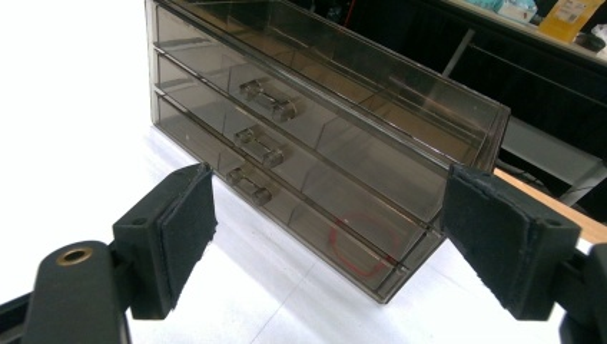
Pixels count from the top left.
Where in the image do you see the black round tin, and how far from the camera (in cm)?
I can't find the black round tin in this picture.
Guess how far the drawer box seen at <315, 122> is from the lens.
It's 16.9 cm away.
